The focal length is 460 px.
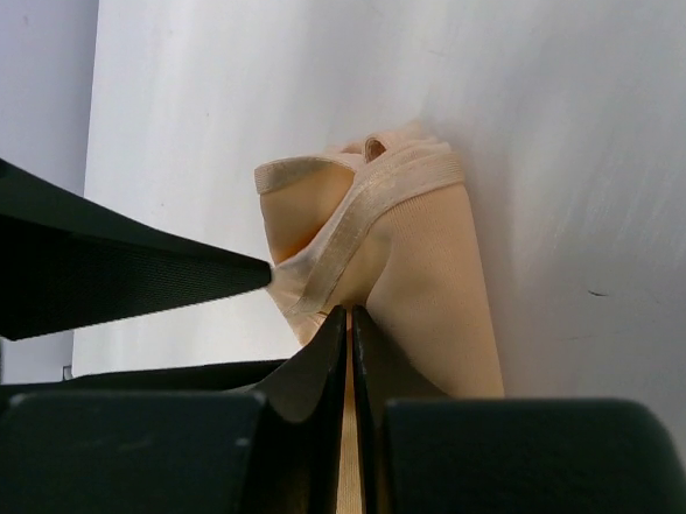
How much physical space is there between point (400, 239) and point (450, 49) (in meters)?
0.060

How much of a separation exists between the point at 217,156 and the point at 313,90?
0.085 metres

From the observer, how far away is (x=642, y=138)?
0.092 metres

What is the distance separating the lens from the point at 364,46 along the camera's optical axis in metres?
0.155

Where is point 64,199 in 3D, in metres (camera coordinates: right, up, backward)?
(-0.063, 0.013, -0.104)

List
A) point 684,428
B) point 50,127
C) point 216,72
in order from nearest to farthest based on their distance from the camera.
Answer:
point 684,428
point 216,72
point 50,127

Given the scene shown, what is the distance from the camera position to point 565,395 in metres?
0.105

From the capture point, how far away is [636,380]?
9.3 cm

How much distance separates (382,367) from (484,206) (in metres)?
0.054

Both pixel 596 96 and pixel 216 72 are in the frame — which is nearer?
pixel 596 96

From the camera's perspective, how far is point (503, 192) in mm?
116

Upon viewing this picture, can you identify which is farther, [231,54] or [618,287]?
[231,54]

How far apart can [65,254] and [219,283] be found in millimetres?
42

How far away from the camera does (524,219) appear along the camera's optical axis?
112 millimetres

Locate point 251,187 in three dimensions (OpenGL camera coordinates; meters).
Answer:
(-0.042, 0.033, -0.214)

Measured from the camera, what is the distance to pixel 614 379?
9.6 centimetres

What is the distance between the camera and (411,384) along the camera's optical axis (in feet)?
0.281
